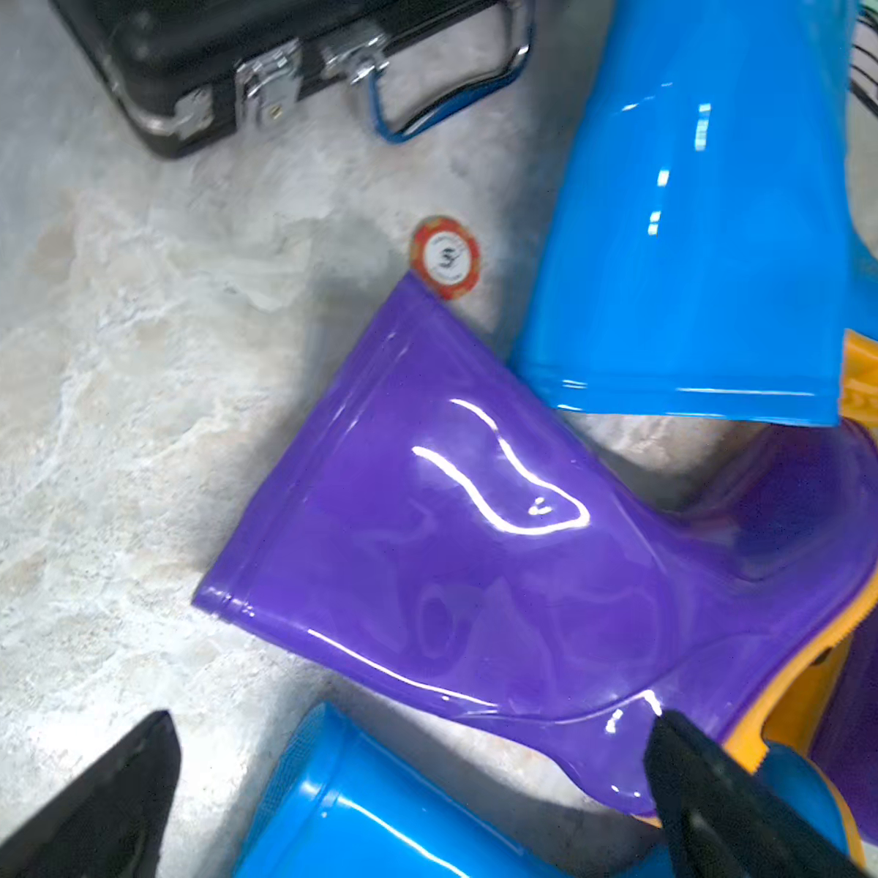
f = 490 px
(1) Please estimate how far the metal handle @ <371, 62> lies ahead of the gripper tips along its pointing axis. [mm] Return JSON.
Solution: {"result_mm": 206}
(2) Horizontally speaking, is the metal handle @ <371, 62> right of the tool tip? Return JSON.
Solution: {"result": false}
